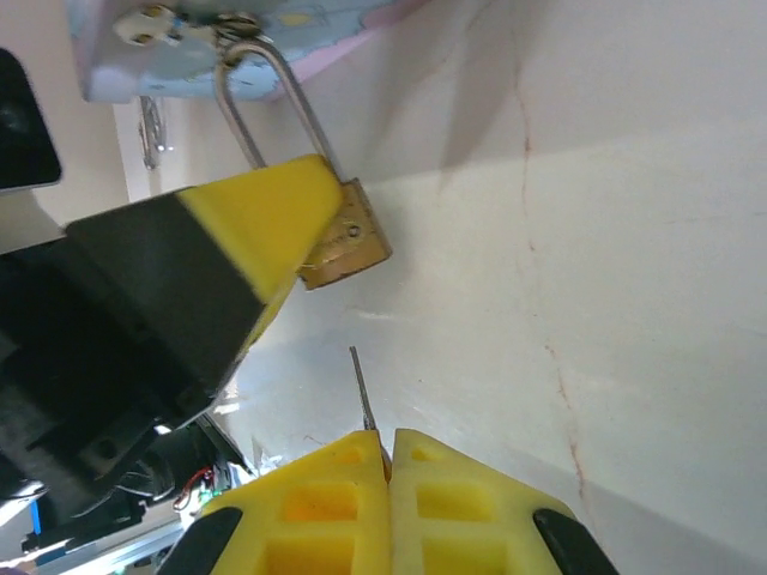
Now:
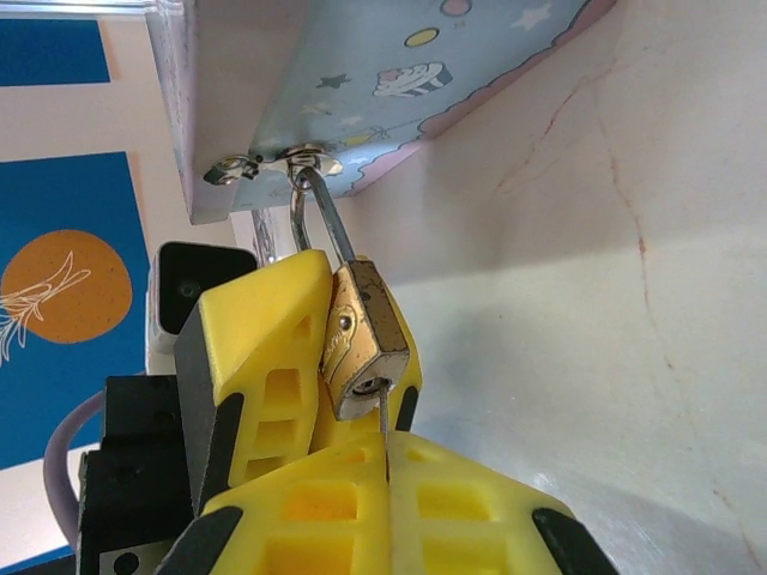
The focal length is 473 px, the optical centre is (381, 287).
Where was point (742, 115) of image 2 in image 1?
[618, 36]
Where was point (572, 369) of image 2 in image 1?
[455, 254]
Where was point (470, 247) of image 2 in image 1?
[380, 141]
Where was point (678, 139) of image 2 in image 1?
[570, 52]
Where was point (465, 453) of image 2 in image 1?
[351, 337]
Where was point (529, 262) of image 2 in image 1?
[432, 157]
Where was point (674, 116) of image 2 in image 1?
[570, 31]
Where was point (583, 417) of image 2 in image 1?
[458, 295]
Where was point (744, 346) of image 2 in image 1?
[587, 229]
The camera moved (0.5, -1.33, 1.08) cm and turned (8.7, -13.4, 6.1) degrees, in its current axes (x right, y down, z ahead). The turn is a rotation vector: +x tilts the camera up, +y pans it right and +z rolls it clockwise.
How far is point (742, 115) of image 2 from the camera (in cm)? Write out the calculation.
Same point in image 1: (618, 36)
Lens distortion: small
Corrected for the turn = (618, 36) rotated by (-8.7, 13.4, -6.1) degrees = (723, 62)
Parallax in y = 62 - 115 = -53 px
Pixels from centre = 62 - 287 = -225 px
Depth = (focal length × move down - pixels from centre × move ahead) / parallax = (473 × (-1.33) - (-225) × 1.08) / (-53) = (-629.09 - (-243)) / (-53) = -386.09 / (-53) = 7.3 cm
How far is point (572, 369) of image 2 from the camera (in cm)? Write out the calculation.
Same point in image 1: (455, 254)
Lens distortion: small
Corrected for the turn = (455, 254) rotated by (-8.7, 13.4, -6.1) degrees = (574, 312)
Parallax in y = 312 - 369 = -57 px
Pixels from centre = 312 - 287 = 25 px
Depth = (focal length × move down - pixels from centre × move ahead) / parallax = (473 × (-1.33) - 25 × 1.08) / (-57) = (-629.09 - 27) / (-57) = -656.09 / (-57) = 11.5 cm
